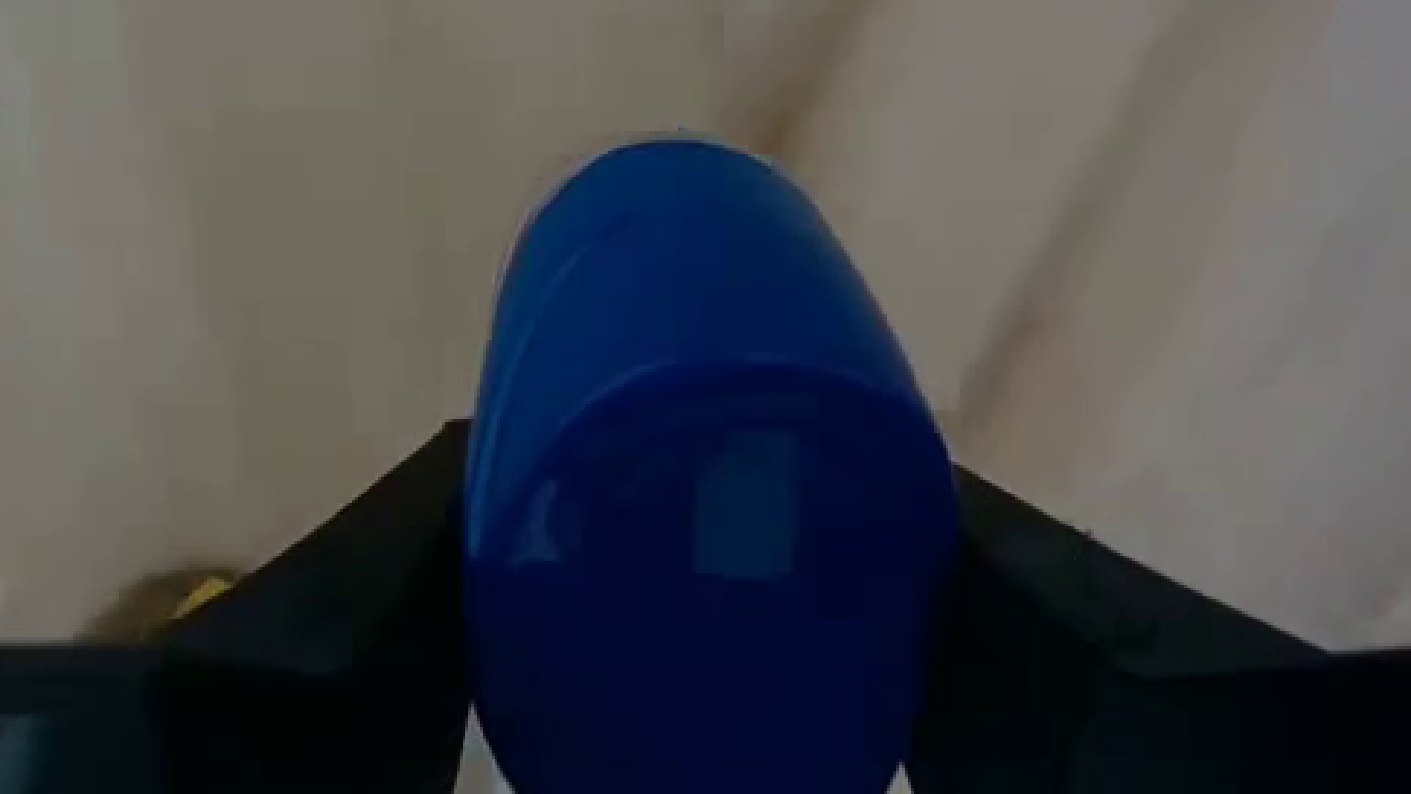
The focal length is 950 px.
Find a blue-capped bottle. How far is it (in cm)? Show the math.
Pixel: (702, 452)
Opposite edges: (464, 484), (952, 484)
Apparent span = 952 - 464 = 488 px
True span ~ 4.1 cm
Distance from the camera = focal length * true span / apparent span = 950 * 4.1 / 488 = 8.0 cm
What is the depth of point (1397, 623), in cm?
26.7
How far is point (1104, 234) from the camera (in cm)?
24.9
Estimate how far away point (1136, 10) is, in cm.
23.7
